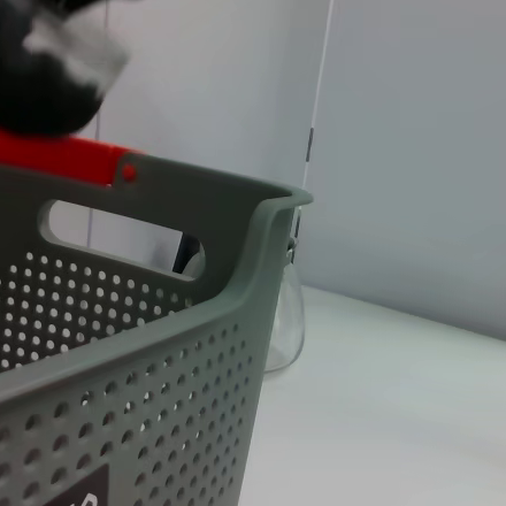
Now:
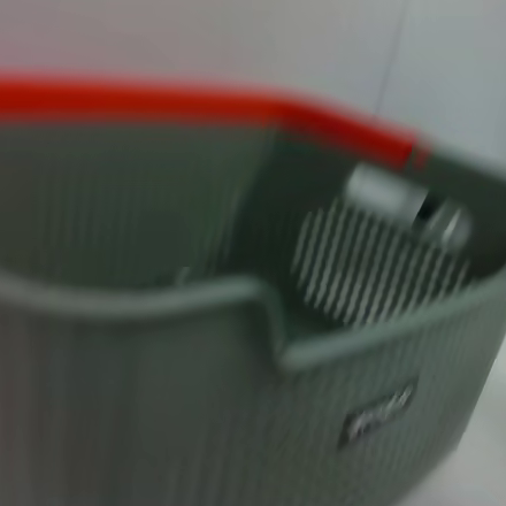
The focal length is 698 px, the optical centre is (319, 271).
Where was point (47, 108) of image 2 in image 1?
out of view
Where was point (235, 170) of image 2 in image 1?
out of view
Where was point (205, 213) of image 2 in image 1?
out of view
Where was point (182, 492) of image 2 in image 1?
out of view
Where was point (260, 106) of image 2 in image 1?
out of view
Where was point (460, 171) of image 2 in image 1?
[182, 179]
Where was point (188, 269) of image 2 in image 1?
out of view
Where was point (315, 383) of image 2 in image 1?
out of view
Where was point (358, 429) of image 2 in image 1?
out of view
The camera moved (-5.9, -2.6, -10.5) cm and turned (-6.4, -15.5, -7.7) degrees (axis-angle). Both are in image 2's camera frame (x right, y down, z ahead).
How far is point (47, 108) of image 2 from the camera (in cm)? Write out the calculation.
Same point in image 1: out of view, so can't triangulate
Estimated depth ≈ 41.2 cm
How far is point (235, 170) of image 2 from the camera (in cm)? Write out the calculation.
Same point in image 1: out of view, so can't triangulate
Estimated depth ≈ 53.2 cm
